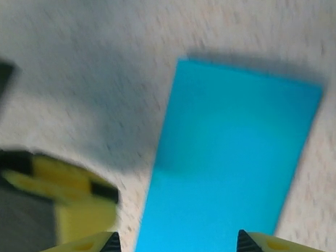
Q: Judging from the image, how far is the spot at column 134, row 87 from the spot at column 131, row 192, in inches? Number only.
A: 3.5
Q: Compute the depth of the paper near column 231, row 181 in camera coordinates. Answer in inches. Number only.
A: 7.2
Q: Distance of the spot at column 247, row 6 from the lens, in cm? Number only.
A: 17.6
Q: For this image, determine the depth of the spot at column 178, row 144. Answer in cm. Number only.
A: 20.9
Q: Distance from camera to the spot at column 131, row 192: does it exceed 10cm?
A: yep
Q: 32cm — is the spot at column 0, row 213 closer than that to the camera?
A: yep
